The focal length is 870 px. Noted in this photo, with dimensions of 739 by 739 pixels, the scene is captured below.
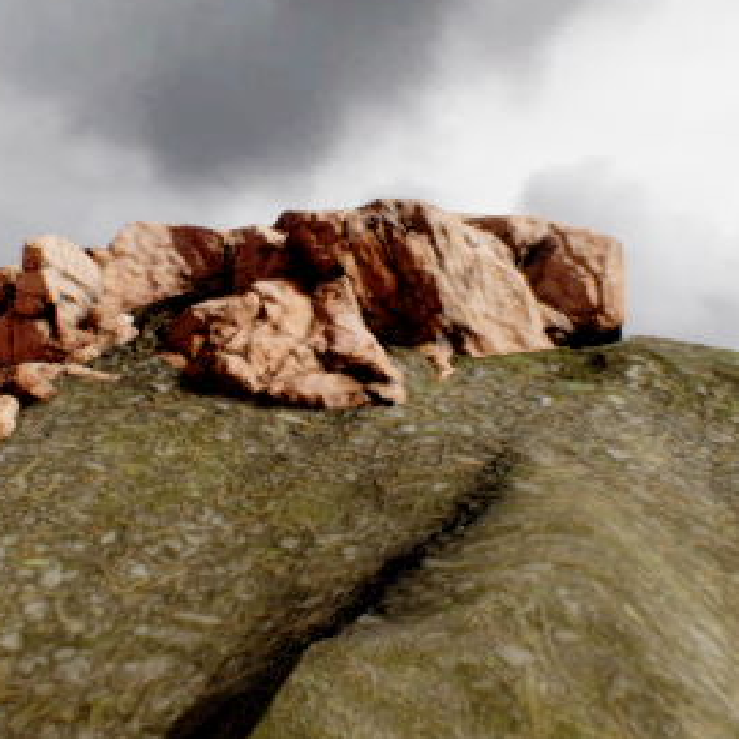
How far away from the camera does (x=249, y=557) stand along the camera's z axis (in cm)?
3186

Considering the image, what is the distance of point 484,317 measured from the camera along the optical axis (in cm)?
5943

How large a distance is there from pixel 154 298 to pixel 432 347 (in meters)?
19.9

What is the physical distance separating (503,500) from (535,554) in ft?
24.2

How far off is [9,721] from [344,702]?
11655mm

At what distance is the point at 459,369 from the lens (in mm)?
54649

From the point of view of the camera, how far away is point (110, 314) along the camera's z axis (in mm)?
58764

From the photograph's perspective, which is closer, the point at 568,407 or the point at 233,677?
the point at 233,677

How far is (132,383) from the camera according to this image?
48.5m

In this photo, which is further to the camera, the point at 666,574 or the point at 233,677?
the point at 666,574

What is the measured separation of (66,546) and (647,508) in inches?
913

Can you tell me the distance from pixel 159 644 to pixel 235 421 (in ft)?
65.0

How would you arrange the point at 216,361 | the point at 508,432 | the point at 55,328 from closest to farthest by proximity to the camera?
the point at 508,432
the point at 216,361
the point at 55,328

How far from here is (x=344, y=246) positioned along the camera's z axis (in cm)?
5703

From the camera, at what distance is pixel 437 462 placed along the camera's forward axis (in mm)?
39832

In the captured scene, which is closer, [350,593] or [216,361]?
[350,593]

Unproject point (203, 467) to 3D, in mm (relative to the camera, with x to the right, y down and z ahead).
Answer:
(-7764, 4552, 39806)

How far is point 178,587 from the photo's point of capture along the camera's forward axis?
98.3 feet

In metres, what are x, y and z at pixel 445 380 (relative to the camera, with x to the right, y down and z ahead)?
(4.41, 0.69, 52.84)

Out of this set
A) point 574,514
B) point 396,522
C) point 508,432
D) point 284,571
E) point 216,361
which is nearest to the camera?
point 574,514

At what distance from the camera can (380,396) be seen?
48817 mm

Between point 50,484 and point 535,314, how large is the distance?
36.1 metres

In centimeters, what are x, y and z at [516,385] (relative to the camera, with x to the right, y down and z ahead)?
(856, 100, 5257)
